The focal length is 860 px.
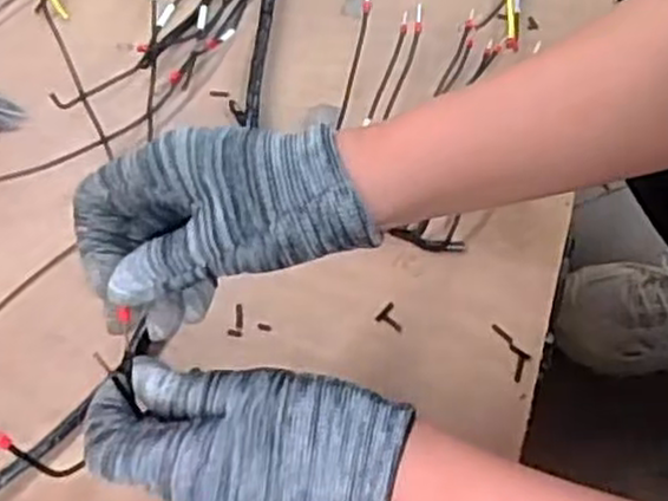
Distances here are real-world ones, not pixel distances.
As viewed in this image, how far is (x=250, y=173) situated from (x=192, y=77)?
29.1 cm

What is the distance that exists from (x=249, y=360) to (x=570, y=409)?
0.376 meters

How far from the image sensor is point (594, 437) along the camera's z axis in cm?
77.5

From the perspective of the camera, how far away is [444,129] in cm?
35.9

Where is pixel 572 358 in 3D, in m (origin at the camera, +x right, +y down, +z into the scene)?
(0.223, 0.099, 0.793)

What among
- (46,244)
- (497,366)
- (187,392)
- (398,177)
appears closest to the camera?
(398,177)

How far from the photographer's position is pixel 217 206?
1.189 feet

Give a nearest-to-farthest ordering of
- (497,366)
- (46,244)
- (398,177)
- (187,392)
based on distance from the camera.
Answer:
(398,177) → (187,392) → (497,366) → (46,244)

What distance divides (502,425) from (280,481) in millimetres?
172

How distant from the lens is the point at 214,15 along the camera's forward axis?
65.0 centimetres

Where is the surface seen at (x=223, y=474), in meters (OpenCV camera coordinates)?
(-0.042, 0.088, 0.366)

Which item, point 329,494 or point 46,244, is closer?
point 329,494

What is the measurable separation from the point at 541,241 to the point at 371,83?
0.174 metres

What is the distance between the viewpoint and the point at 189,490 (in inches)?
14.39

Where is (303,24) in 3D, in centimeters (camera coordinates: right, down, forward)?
(-2.3, -17.5, 65.1)

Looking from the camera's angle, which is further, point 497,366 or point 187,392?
point 497,366

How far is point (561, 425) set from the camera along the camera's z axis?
780mm

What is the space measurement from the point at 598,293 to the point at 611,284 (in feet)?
0.054

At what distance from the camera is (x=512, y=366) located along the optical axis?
512 mm

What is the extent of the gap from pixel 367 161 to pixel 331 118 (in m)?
0.262

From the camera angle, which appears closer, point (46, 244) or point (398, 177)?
point (398, 177)

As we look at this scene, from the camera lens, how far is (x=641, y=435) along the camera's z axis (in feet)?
2.538

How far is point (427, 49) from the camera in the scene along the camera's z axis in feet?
2.040
